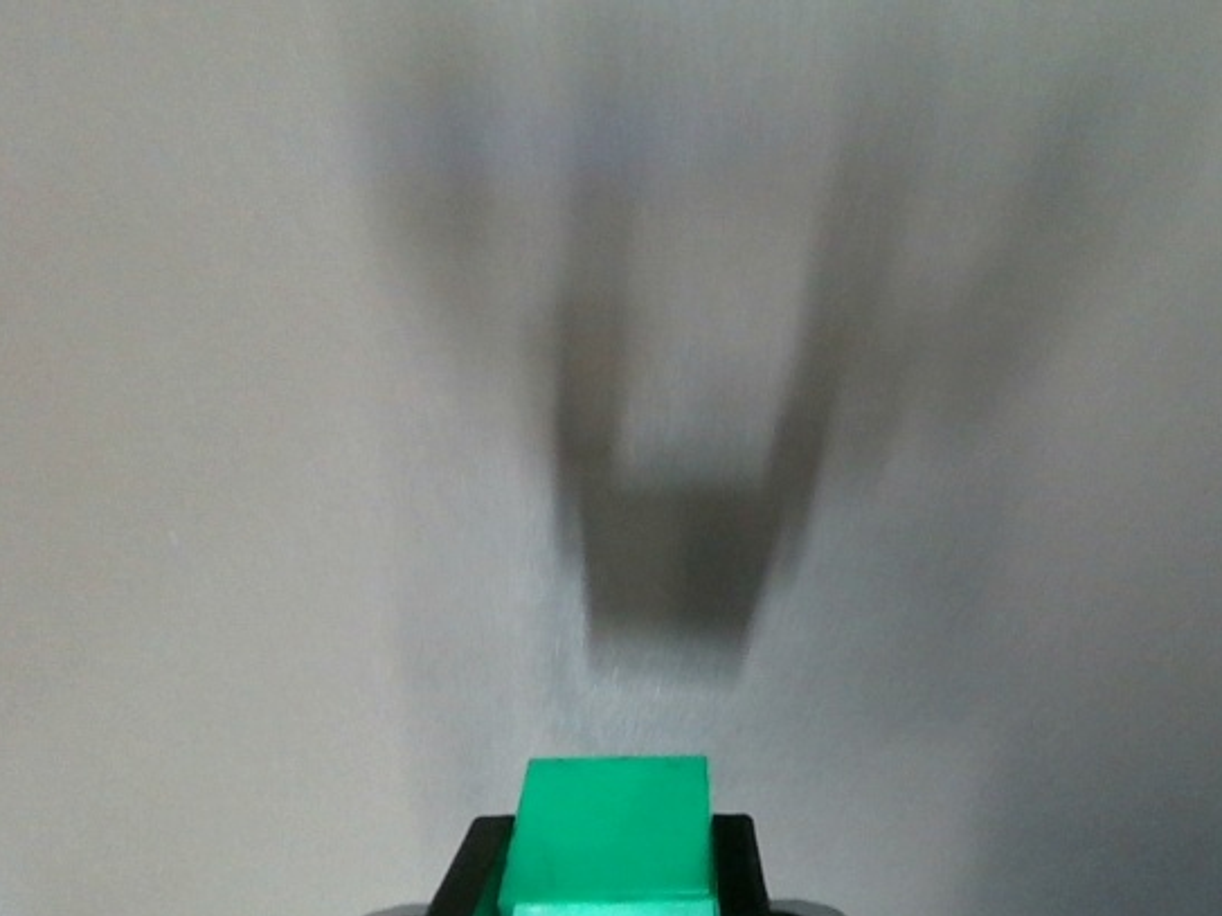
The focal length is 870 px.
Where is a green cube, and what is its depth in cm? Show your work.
Pixel: (606, 899)
Opposite edges: (500, 900), (714, 897)
Size in the image = √((714 - 500)² + (900 - 897)²) = 214 px
Actual size ≈ 3.3 cm
Distance from the camera = focal length × actual size / size in the image = 870 × 3.3 / 214 = 13.4 cm
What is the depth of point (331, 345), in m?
0.17
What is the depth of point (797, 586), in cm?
19.7
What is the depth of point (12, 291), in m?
0.17
